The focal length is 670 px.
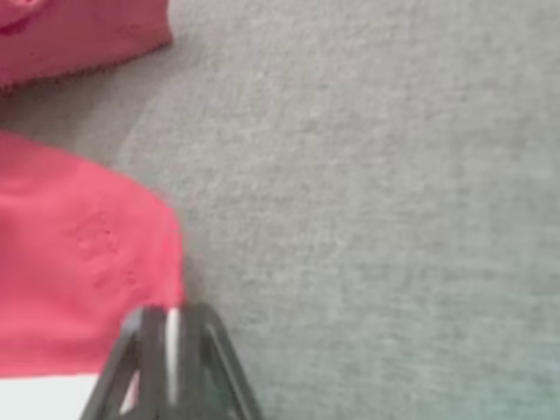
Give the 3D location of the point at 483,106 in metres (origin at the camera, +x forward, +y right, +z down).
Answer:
(0.136, 0.037, -0.019)

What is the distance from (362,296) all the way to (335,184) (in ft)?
0.088

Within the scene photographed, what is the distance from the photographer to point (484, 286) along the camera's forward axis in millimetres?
107

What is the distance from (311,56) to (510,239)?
2.71 inches

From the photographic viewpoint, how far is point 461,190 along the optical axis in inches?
4.80

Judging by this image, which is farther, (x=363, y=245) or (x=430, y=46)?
(x=430, y=46)

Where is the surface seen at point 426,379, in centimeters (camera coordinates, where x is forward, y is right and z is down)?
(9.8, 2.0, 2.4)

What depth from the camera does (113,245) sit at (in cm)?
11.4

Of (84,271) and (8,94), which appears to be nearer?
(84,271)

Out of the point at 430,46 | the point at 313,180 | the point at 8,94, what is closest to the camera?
the point at 313,180

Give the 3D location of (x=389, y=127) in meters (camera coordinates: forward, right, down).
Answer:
(0.137, 0.020, -0.016)

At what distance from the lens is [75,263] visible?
4.42 inches

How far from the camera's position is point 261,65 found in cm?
16.2

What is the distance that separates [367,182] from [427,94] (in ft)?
0.087

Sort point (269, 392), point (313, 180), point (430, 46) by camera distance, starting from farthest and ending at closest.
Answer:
point (430, 46) → point (313, 180) → point (269, 392)

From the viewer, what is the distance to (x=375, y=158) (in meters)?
0.131

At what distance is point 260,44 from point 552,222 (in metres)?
0.085

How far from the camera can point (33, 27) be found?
0.153 meters

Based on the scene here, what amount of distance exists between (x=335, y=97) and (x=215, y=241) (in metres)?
0.044

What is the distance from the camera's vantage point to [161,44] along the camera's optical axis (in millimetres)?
178

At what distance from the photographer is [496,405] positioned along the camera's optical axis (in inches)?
3.69

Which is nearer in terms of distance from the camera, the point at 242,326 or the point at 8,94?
the point at 242,326

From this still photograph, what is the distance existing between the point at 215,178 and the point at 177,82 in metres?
0.040
